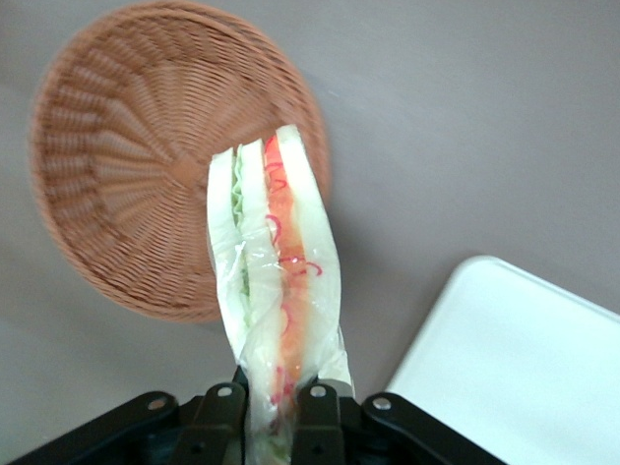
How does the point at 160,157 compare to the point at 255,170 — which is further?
the point at 160,157

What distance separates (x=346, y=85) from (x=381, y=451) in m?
0.340

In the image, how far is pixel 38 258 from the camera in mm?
449

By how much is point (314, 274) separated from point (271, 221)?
32 millimetres

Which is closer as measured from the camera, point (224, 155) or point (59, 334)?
point (224, 155)

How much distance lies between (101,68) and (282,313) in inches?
13.78

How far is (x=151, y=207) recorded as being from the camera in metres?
0.406

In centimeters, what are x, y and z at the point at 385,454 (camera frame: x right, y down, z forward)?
(2.1, 6.1, 10.4)

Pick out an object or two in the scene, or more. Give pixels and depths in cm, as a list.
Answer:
- tray [526, 372]: 40.0 cm
- basket [121, 175]: 40.5 cm
- sandwich [277, 284]: 14.6 cm

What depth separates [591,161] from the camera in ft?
1.184

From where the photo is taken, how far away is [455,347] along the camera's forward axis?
1.328ft

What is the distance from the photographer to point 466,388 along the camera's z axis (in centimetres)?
41.2

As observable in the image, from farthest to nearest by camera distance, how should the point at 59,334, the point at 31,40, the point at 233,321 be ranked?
the point at 59,334, the point at 31,40, the point at 233,321

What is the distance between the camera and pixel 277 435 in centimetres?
11.7

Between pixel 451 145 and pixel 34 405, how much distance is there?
592mm

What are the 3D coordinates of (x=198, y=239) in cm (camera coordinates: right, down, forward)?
(-11.9, 0.7, 40.5)

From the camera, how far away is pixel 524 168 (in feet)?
1.211

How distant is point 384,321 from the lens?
1.352 ft
